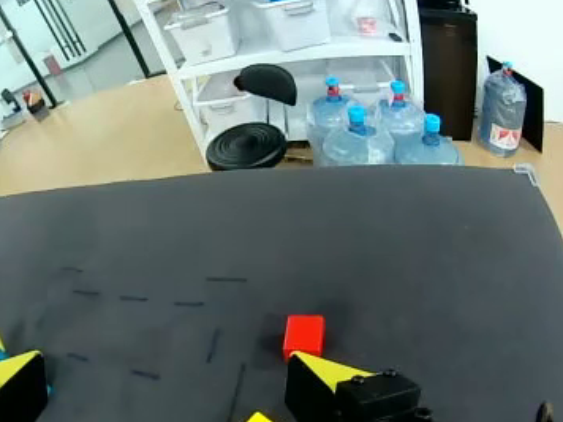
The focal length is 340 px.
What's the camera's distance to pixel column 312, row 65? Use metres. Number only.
1.540
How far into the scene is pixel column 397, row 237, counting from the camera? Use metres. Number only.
0.343
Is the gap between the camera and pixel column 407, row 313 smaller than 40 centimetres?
Yep.
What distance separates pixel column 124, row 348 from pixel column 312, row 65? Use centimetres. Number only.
154.9
